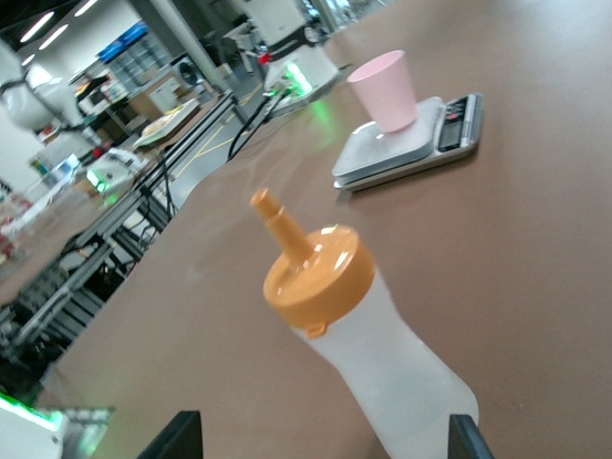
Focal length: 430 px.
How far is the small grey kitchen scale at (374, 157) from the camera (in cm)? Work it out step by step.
True size ≈ 20.2 cm
Opposite edges: (335, 163), (481, 117)
Apparent size = √((481 - 335)² + (163 - 117)²) = 153 px
Distance = focal length × true size / apparent size = 430 × 20.2 / 153 = 56.8 cm
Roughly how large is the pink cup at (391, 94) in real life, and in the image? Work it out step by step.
True size ≈ 10.4 cm
Opposite edges: (371, 59), (408, 124)
Apparent size = √((408 - 371)² + (124 - 59)²) = 75 px
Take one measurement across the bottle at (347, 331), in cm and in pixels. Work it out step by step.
True size ≈ 4.3 cm
Opposite edges: (320, 354), (390, 298)
Apparent size = √((390 - 320)² + (354 - 298)²) = 90 px
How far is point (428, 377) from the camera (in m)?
0.231
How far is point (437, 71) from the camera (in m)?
0.781
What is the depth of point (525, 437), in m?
0.254
